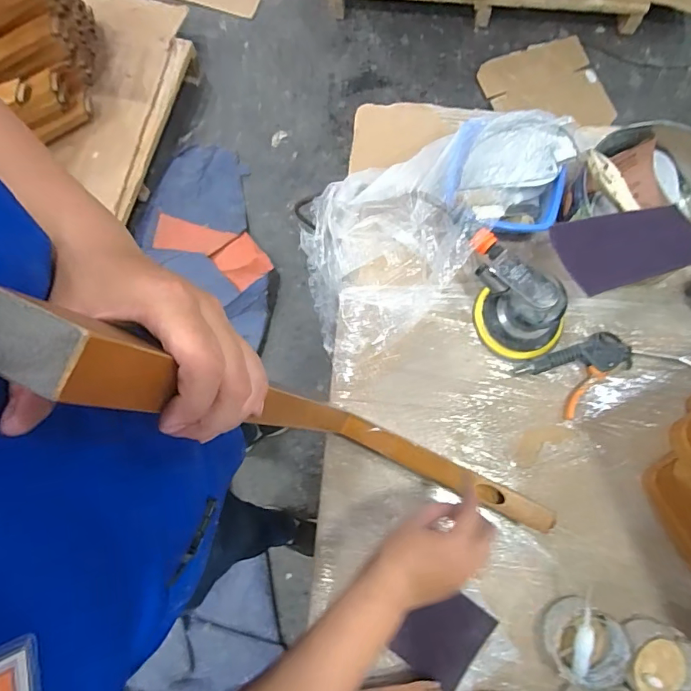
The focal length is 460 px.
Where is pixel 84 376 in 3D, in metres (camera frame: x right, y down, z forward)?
(-0.091, 0.012, 0.166)

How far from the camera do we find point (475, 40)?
157.9cm

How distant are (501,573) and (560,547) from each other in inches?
3.16

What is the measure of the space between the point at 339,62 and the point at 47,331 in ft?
5.529

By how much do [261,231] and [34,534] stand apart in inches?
53.62

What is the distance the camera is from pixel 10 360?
0.163 meters

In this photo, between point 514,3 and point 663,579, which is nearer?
point 663,579

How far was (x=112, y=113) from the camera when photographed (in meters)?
1.508

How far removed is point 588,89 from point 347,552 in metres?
1.655

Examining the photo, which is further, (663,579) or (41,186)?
(663,579)

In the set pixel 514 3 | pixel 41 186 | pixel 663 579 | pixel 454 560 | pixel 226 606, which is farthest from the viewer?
pixel 514 3

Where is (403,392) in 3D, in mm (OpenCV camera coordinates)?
(77, 63, 594)

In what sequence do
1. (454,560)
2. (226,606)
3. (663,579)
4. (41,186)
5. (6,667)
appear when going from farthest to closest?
(226,606) > (663,579) > (454,560) > (41,186) > (6,667)

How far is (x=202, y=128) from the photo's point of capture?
64.37 inches

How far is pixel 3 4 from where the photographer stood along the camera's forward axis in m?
1.317

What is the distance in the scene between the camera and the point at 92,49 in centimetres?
155.9

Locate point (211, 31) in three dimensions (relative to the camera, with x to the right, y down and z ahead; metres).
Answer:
(-0.453, -1.070, 1.694)

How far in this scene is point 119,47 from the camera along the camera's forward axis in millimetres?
1577

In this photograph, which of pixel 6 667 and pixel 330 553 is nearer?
pixel 6 667

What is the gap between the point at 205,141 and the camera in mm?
1628

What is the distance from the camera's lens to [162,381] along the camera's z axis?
206mm

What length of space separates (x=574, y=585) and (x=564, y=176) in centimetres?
51.4

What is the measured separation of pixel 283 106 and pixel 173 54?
0.363 metres
